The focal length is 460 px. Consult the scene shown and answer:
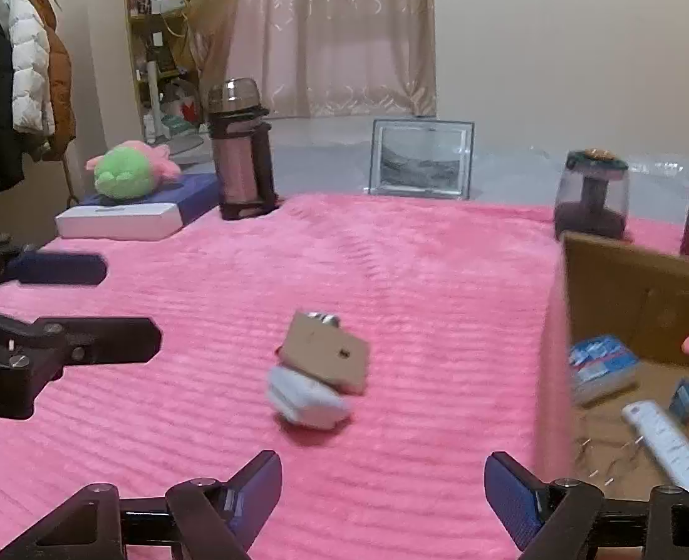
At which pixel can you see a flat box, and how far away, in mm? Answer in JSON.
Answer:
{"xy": [134, 216], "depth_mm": 885}

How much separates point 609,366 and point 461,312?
198 mm

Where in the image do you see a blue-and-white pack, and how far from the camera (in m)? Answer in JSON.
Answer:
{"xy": [601, 363], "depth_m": 0.388}

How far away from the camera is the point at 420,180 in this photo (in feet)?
3.129

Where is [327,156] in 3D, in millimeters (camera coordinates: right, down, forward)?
(-53, -373, 1388)

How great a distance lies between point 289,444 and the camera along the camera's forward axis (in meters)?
0.388

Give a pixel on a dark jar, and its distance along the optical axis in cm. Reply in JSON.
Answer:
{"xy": [592, 194], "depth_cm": 65.3}

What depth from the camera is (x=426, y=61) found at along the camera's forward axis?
76.85 inches

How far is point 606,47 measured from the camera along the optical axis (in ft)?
3.759

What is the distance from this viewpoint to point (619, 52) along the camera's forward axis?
113.7cm

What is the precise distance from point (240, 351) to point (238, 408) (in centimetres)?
10.0

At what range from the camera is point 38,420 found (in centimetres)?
44.0

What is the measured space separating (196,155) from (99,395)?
1517mm

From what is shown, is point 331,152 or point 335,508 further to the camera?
point 331,152

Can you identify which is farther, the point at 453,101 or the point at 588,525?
the point at 453,101

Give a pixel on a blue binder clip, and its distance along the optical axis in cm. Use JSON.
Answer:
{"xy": [686, 397], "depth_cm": 33.7}

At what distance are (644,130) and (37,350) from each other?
1.571 meters

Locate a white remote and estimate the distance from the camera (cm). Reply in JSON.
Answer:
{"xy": [676, 457], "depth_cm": 29.7}

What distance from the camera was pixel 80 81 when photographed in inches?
65.71

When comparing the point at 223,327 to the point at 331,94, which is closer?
the point at 223,327

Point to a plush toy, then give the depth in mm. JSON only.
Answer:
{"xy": [128, 169], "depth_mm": 923}

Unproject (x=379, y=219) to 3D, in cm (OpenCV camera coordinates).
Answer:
(5.9, -10.4, 80.4)

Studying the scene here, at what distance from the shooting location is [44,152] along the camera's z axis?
128.5 centimetres
